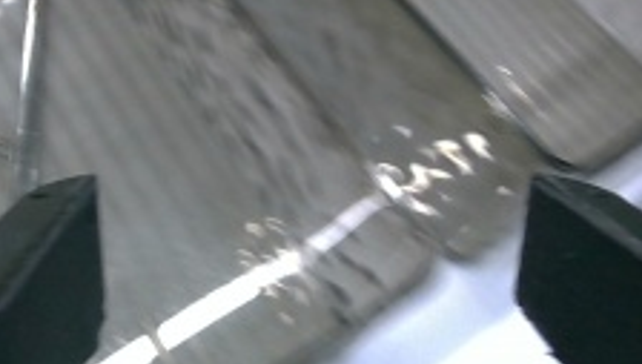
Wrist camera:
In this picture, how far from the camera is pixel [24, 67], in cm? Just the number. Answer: 23.9
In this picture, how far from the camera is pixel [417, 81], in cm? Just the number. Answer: 20.2
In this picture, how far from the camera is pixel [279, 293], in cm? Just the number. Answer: 21.7
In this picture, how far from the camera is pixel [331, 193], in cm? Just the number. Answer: 23.5
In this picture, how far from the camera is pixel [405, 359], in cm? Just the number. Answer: 21.7
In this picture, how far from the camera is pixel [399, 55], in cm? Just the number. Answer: 20.3
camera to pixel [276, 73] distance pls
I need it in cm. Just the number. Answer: 23.9
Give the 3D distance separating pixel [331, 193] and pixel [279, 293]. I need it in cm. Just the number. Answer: 4.3
